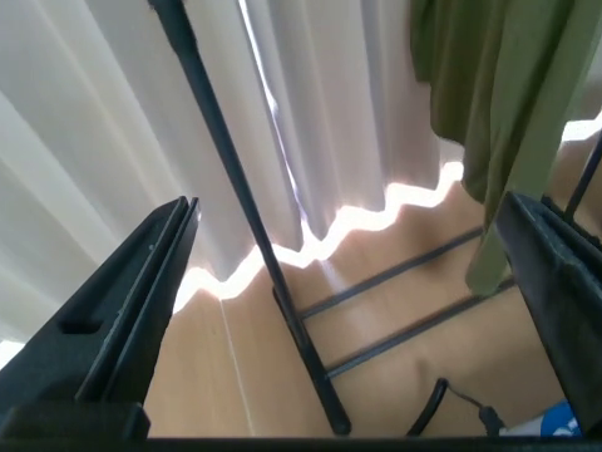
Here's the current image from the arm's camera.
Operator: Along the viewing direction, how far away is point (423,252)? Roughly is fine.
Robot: 1033 mm
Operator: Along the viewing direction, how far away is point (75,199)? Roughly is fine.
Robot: 732 mm
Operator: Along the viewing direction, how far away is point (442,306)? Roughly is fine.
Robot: 942 mm
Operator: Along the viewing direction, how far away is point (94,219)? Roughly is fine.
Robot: 777 mm
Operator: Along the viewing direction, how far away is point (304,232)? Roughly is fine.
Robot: 992 mm
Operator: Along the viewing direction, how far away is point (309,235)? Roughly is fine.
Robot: 1002 mm
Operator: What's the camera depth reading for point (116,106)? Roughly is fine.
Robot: 632 mm
